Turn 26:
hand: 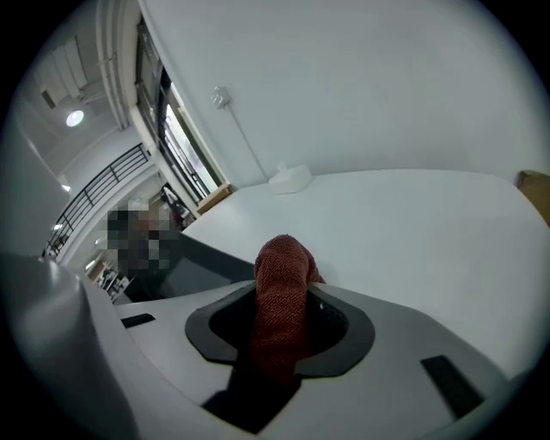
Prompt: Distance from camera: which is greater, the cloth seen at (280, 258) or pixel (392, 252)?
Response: pixel (392, 252)

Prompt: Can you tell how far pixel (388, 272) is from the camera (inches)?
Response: 3.9 in

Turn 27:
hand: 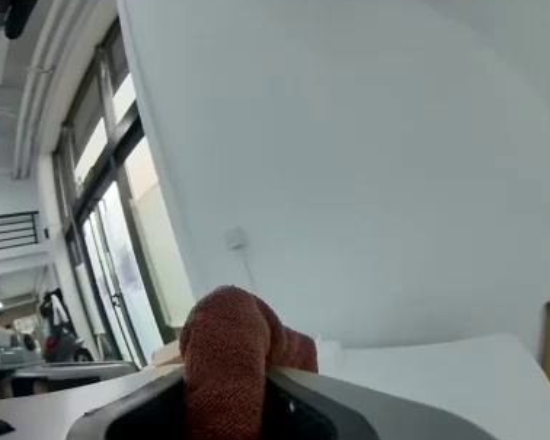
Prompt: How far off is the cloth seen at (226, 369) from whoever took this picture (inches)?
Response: 2.7 in

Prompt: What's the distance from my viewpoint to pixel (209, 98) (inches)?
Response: 37.0 in

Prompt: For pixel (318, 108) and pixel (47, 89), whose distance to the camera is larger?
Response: pixel (47, 89)

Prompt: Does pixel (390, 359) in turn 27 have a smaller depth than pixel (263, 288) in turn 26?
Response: no

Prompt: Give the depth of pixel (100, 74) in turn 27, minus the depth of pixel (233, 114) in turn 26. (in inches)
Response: 56.8 in

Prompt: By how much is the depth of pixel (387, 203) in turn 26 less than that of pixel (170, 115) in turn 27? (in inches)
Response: 34.8 in

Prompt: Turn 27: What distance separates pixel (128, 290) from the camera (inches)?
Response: 71.2 in

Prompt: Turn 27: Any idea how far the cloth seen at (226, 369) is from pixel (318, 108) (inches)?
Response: 32.4 in

